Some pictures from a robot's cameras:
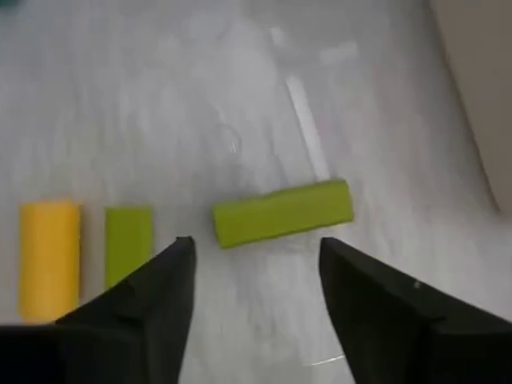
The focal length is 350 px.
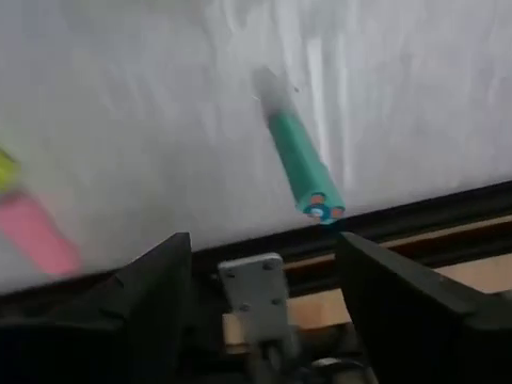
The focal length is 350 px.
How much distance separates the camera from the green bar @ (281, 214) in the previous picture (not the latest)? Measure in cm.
~19.5 centimeters
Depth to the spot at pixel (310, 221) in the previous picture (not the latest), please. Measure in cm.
~19.7 centimeters
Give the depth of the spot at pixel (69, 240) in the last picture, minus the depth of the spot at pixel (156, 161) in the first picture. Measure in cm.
6.0 centimeters
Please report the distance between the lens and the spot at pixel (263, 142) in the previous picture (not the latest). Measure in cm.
~20.8 centimeters
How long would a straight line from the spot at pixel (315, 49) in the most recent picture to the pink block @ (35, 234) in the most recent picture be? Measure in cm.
~22.3 centimeters
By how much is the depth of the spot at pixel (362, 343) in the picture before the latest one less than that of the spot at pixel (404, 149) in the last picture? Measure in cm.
17.7 centimeters
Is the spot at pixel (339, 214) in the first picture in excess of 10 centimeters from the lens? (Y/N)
Y
